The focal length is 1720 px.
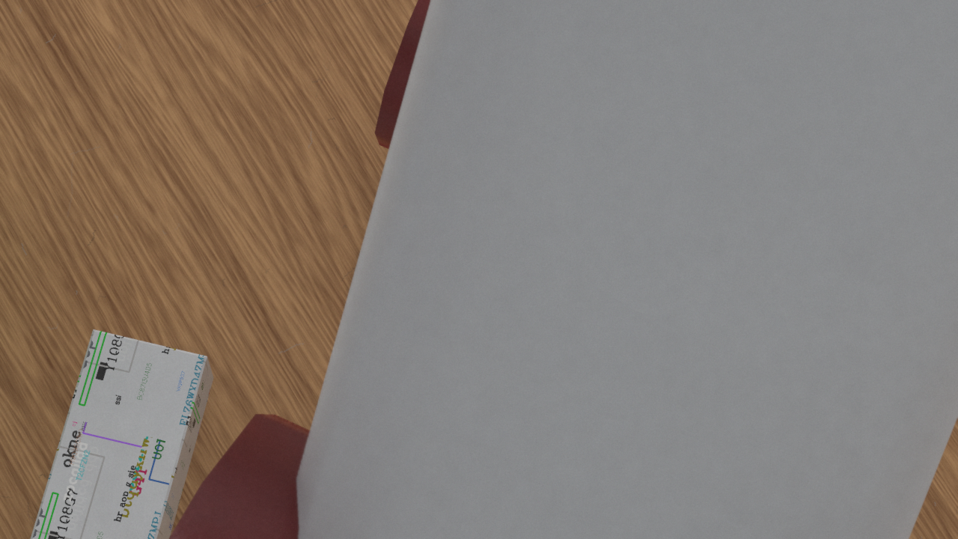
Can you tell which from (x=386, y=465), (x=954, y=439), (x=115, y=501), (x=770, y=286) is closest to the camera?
(x=770, y=286)

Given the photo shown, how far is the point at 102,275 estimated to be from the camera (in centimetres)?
67.2

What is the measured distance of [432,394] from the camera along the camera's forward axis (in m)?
0.19

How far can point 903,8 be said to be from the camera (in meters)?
0.17

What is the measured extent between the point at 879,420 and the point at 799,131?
0.115ft

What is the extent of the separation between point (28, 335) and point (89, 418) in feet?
0.21

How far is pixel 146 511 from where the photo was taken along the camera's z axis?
61.1 centimetres

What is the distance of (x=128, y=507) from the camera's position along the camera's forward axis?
61.1 cm

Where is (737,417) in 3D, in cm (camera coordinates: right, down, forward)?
(2.7, 1.5, 17.8)

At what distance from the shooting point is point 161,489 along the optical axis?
2.013 ft

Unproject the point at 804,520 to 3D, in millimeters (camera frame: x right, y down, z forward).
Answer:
(35, 27, 185)

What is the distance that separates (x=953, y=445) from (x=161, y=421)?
0.31m

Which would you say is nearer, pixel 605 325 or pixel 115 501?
pixel 605 325

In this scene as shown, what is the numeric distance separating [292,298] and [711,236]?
0.51 metres

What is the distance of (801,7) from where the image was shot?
0.17m

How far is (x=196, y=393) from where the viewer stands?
0.62m

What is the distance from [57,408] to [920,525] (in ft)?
1.11

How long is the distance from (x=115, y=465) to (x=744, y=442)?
0.47 m

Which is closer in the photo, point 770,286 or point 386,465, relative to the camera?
point 770,286

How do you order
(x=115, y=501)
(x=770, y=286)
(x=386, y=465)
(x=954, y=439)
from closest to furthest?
1. (x=770, y=286)
2. (x=386, y=465)
3. (x=115, y=501)
4. (x=954, y=439)

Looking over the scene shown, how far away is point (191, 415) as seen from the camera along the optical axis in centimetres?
62.4

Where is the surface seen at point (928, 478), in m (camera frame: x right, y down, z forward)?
(0.052, 0.024, 0.199)

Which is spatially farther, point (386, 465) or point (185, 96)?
point (185, 96)
